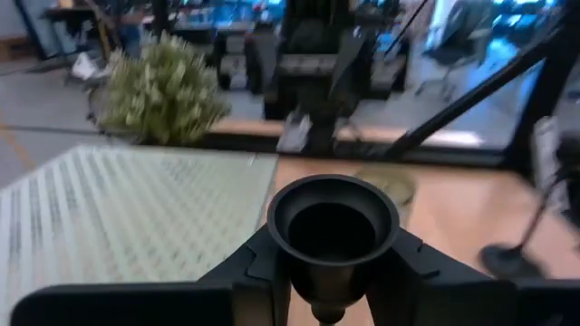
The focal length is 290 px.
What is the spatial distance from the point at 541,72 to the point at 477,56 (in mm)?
3878

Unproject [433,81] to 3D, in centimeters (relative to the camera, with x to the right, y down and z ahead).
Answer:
(186.8, -112.3, 386.2)

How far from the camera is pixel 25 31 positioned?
4147 mm

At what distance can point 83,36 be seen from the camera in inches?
147.42

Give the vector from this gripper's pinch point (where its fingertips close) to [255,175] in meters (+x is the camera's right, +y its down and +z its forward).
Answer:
(-0.044, -0.010, 0.158)

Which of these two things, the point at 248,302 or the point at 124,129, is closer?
the point at 248,302

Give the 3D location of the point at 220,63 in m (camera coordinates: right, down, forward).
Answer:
(-0.070, -0.099, 0.283)

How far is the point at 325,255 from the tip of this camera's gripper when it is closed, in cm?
1.9

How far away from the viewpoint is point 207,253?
0.186 meters

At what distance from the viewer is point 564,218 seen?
0.433 m

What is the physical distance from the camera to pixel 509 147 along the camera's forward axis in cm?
53.9

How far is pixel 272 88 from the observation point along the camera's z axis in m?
0.215

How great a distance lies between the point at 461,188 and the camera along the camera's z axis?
1.623 feet

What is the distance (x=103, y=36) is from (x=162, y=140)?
4.209m

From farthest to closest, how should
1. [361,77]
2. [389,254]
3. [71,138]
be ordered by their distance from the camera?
[71,138] → [361,77] → [389,254]

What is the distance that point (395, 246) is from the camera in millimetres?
72

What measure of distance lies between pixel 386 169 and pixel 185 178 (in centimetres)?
39.7

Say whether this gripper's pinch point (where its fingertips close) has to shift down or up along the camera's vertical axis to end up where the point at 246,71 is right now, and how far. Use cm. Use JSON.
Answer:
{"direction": "up", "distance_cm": 10.8}

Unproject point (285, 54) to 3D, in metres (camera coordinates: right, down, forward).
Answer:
(-0.006, -0.105, 0.277)

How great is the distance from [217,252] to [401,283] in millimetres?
143

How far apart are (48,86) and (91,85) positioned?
2.129ft

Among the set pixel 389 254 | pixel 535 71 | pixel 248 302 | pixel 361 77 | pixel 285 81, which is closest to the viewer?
pixel 248 302

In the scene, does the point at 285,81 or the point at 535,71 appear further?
the point at 535,71

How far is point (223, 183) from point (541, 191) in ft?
1.721

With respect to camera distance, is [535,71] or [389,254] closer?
[389,254]

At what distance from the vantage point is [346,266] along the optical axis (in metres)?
0.069

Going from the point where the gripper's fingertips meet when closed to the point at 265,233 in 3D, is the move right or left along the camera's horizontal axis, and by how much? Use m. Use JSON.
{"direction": "left", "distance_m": 0.017}
